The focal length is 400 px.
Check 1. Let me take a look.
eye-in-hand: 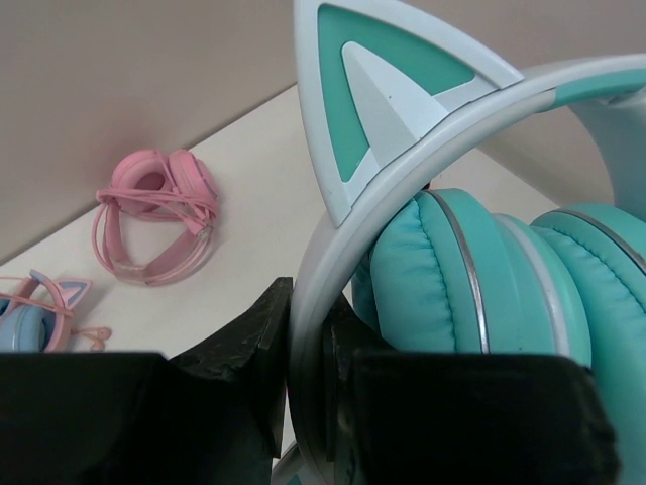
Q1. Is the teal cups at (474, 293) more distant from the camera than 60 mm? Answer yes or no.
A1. Yes

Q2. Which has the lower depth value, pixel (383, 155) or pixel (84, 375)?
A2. pixel (84, 375)

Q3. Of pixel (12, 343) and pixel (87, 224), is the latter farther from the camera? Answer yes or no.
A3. Yes

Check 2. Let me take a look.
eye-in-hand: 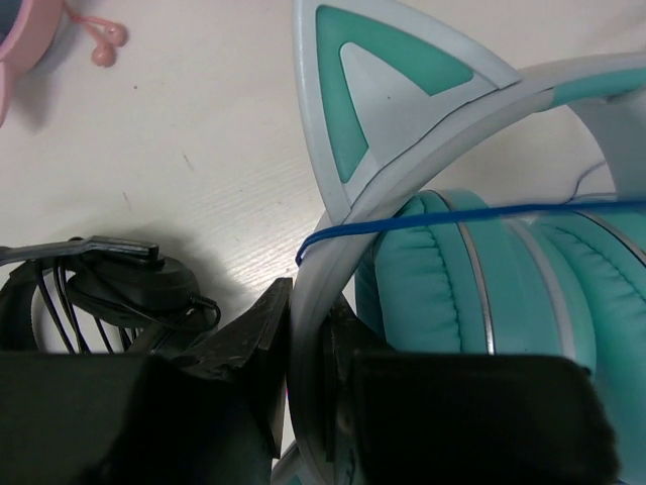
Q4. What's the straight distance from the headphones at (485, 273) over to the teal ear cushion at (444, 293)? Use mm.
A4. 11

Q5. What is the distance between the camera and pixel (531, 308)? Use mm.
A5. 90

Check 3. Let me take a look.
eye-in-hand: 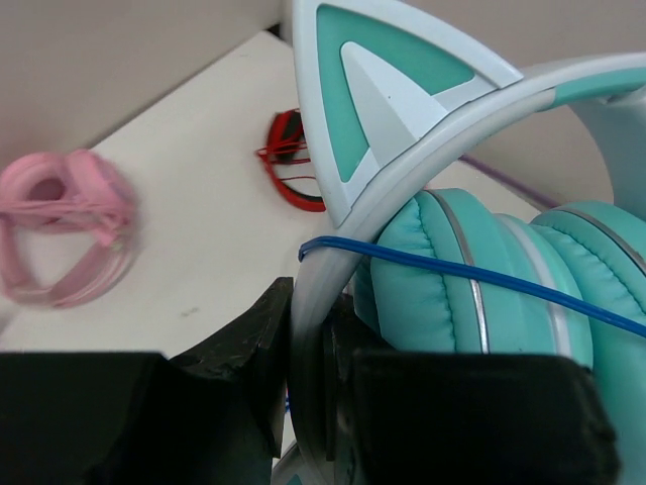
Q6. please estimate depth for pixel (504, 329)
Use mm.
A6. 87

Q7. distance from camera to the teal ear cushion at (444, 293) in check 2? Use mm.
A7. 88

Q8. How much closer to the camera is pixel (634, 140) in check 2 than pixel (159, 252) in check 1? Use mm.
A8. 523

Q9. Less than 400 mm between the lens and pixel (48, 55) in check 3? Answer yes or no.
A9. No

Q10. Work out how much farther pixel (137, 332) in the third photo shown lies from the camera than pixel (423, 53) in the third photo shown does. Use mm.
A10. 449

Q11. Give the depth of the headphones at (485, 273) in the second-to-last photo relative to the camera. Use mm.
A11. 90

